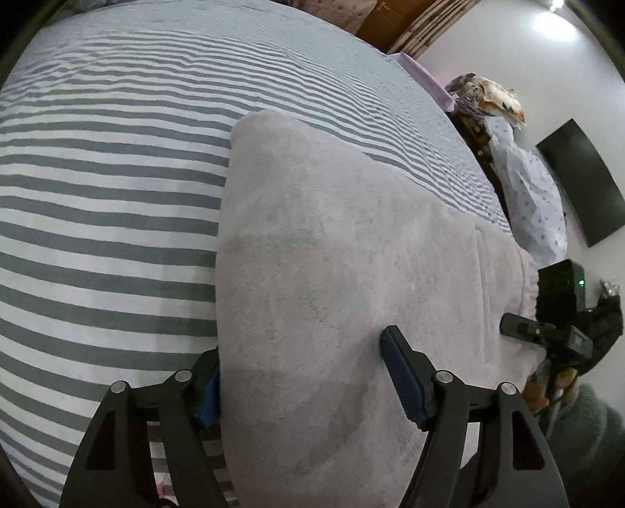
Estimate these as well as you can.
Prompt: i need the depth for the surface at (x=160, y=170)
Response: 106 millimeters.

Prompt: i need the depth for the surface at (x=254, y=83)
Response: 180 millimeters.

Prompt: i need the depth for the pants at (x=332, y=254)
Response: 103 millimeters.

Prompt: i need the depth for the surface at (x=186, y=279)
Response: 96 millimeters.

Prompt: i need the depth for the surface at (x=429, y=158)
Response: 321 millimeters.

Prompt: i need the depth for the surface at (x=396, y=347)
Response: 90 millimeters.

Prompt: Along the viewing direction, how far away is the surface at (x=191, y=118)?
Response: 129 millimeters.

